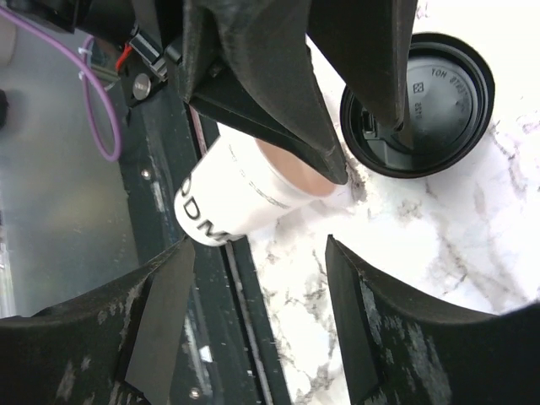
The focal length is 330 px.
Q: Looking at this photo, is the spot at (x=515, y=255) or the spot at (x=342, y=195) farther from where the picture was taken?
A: spot at (x=342, y=195)
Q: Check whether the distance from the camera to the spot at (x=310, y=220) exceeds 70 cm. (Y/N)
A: N
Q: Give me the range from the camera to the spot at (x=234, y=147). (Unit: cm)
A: 20.2
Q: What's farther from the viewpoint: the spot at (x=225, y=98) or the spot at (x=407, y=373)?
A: spot at (x=225, y=98)
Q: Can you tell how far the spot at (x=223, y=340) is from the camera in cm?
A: 32.2
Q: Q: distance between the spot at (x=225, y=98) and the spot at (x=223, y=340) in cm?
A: 26.7
